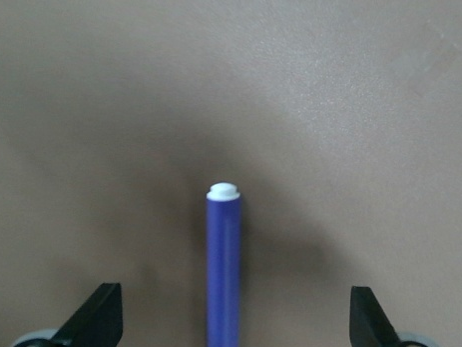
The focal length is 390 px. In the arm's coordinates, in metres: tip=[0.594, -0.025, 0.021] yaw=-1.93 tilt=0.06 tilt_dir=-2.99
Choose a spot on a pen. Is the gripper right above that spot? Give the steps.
Pen: pixel (224, 288)
Spot straight below the gripper: (238, 283)
Gap right in the image ≈ -0.007 m
Gap up in the image ≈ -0.002 m
Image right, in the arm's axes = (cos(yaw), sin(yaw)) = (cos(-1.93), sin(-1.93)) = (-0.352, -0.936)
Image up, in the arm's axes = (-sin(yaw), cos(yaw)) = (0.936, -0.352)
Move = gap right × image right + gap up × image up = -0.007 × (-0.352, -0.936) + (-0.002) × (0.936, -0.352) = (0.001, 0.007) m
Goal = tip + move = (0.594, -0.025) + (0.001, 0.007) = (0.595, -0.018) m
Distance to move = √(0.001² + 0.007²) = 0.007 m
Lined up (within 0.02 m)? 0.007 < 0.02, so yes
